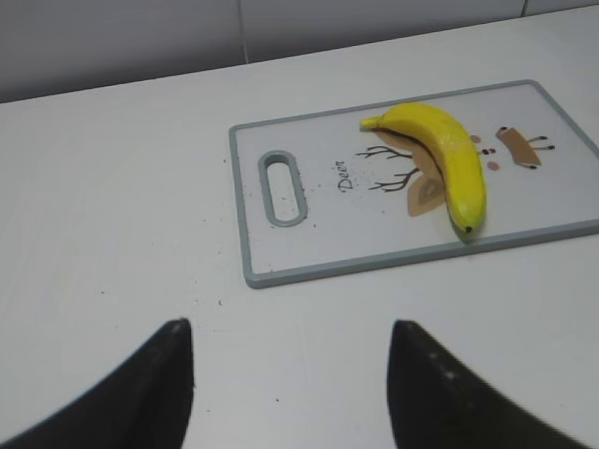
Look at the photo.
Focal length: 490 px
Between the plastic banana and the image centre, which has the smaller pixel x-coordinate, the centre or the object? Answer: the centre
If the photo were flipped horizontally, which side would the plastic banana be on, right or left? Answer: left
